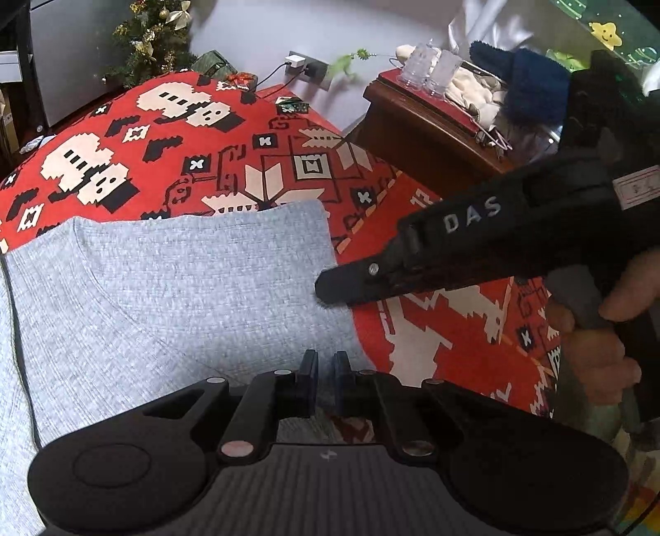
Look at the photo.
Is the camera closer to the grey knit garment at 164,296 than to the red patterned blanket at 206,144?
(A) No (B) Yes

B

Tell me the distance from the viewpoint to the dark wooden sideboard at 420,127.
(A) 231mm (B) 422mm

B

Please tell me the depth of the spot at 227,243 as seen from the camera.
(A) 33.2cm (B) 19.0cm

B

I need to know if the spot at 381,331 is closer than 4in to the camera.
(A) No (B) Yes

A

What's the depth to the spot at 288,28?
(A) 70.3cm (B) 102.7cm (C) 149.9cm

A

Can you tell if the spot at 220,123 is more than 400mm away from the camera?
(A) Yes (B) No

B

